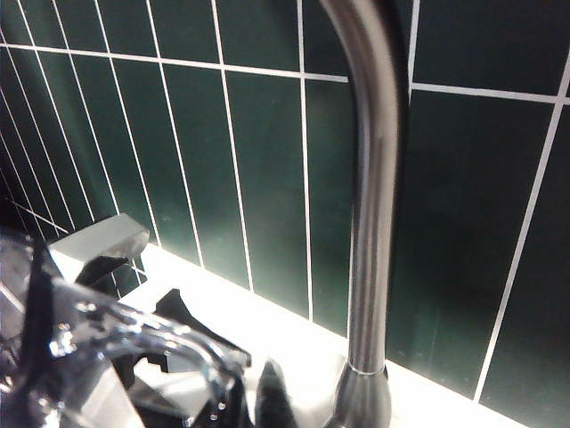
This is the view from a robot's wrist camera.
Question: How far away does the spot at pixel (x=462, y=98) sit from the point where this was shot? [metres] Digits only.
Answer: 0.229

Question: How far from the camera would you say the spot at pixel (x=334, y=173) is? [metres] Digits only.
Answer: 0.304

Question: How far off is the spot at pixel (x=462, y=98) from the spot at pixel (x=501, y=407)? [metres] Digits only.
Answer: 0.236

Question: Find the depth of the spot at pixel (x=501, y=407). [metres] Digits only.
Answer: 0.310

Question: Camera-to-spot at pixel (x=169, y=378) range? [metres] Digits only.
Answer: 0.419

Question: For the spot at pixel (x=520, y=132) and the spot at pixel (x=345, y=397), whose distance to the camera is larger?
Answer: spot at pixel (x=345, y=397)

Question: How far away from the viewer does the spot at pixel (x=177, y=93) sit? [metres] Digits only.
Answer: 0.369

